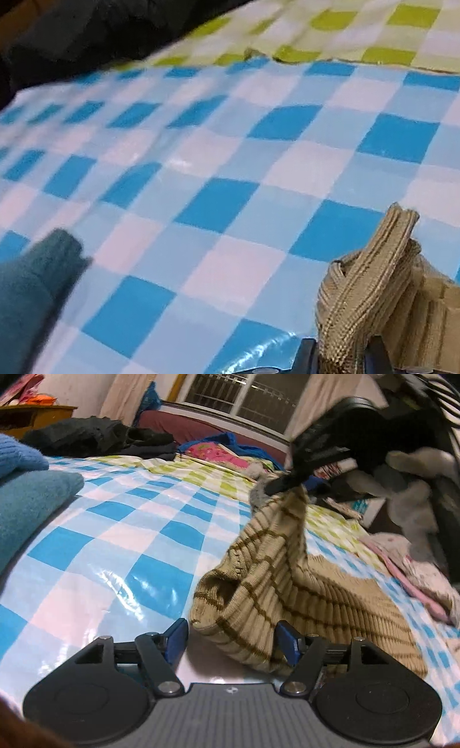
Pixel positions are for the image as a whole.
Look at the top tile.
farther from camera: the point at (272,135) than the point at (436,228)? Yes.
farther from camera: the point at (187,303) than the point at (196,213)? No.
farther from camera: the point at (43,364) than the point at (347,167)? No.
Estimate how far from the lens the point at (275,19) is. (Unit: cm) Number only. 68
